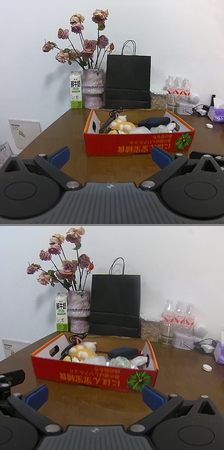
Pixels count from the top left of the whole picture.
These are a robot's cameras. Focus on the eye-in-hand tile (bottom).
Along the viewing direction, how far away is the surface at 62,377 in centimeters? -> 35cm
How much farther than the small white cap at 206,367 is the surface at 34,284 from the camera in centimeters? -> 43cm
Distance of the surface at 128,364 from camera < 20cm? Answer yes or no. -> no
